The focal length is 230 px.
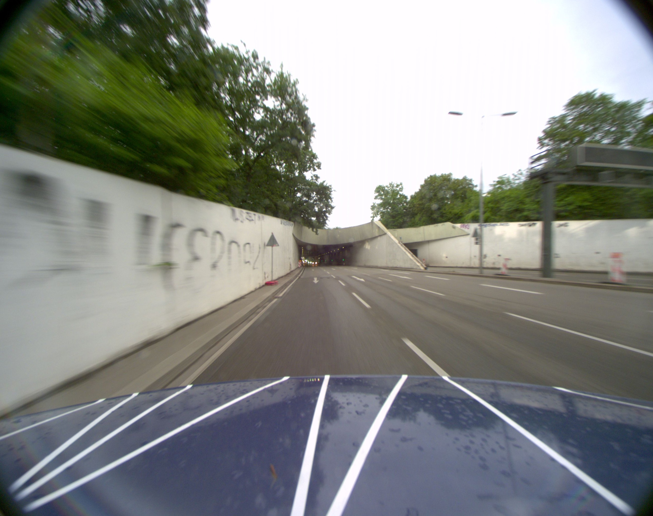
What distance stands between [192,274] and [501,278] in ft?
51.5

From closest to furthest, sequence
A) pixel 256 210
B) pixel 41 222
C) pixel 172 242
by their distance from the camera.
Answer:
1. pixel 41 222
2. pixel 172 242
3. pixel 256 210

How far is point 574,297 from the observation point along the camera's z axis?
8.16 m

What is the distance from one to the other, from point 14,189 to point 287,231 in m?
21.6

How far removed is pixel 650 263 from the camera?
16655mm

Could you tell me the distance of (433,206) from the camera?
45233 mm

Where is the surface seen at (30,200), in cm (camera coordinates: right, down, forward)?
(-312, -63, 241)

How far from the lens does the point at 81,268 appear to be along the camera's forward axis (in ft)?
9.55

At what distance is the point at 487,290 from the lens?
1025 cm

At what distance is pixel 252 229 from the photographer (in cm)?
1051

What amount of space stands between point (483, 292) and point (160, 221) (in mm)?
11316

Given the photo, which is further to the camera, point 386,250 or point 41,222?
point 386,250

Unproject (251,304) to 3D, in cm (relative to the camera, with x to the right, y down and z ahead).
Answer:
(-272, 154, 813)

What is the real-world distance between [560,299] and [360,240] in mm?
37077

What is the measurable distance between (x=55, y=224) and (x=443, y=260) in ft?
149

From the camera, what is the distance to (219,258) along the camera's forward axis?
6944 millimetres

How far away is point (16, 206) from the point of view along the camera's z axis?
2287 mm

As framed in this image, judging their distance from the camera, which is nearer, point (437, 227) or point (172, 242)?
point (172, 242)

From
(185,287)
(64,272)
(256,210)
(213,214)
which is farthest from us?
(256,210)

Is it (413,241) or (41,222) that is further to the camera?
(413,241)

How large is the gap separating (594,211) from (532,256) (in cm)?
954

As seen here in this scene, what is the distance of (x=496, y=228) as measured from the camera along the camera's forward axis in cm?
2979

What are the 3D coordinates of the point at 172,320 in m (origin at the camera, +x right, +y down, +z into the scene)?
(-3.14, 1.20, 4.63)
